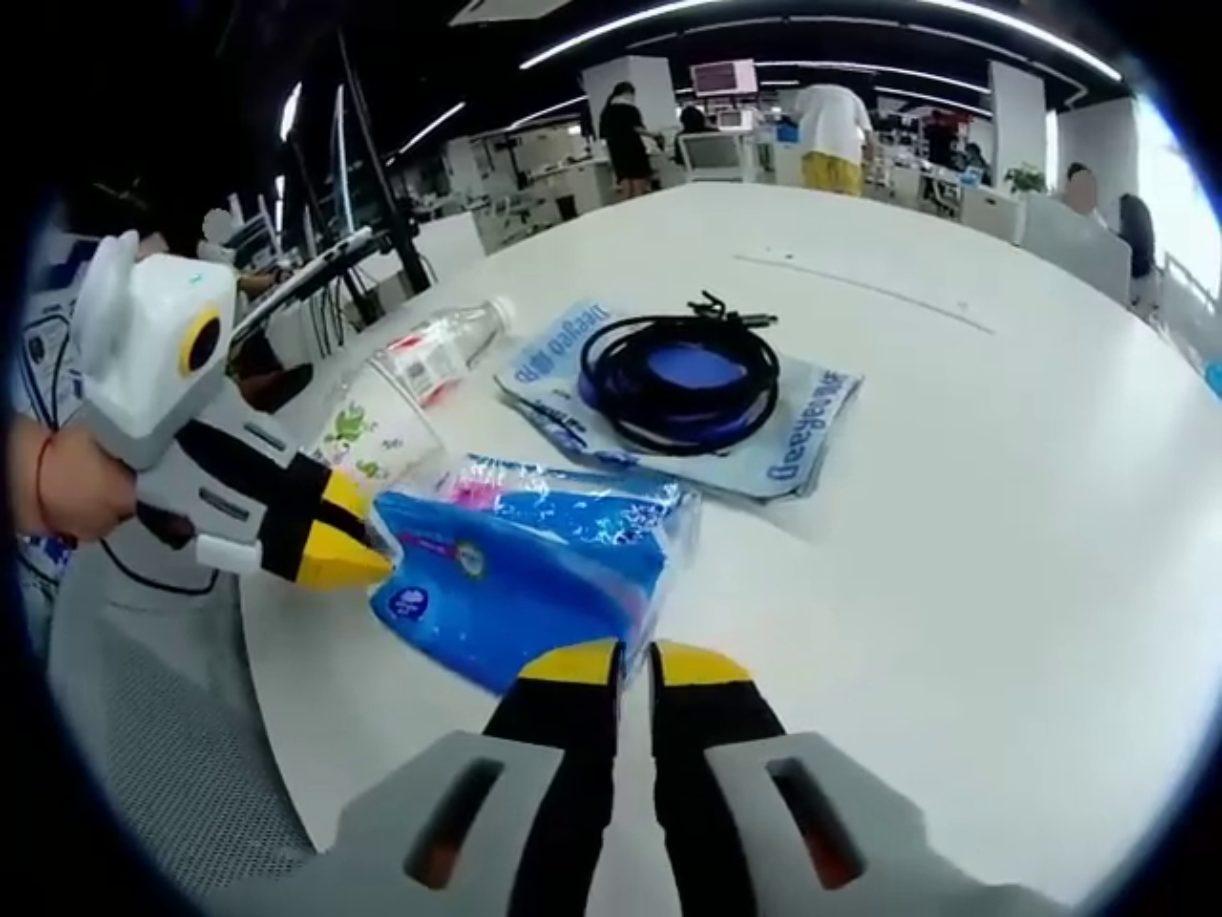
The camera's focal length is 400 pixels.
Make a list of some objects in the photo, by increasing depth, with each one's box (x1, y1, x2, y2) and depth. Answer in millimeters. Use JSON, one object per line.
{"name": "white paper cup", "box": [311, 361, 445, 499], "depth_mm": 196}
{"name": "coiled black cable", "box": [580, 290, 779, 457], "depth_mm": 206}
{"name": "clear plastic bottle", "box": [372, 298, 514, 407], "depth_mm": 272}
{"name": "gray office chair", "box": [678, 132, 750, 181], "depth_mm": 2146}

